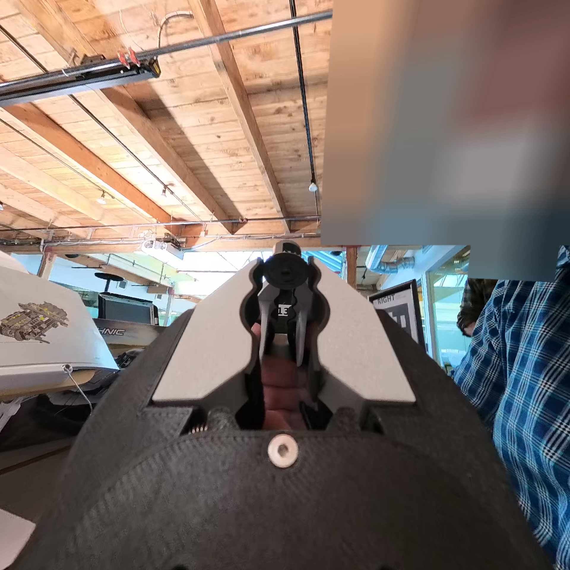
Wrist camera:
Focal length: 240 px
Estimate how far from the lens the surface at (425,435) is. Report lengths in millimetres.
55 mm

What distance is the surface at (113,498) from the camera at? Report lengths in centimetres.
4 cm

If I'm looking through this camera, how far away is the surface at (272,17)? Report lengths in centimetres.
186 cm

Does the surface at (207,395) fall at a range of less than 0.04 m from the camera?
no

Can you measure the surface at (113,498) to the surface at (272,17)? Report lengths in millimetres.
2785 mm

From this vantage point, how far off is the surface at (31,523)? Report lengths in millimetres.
280 mm

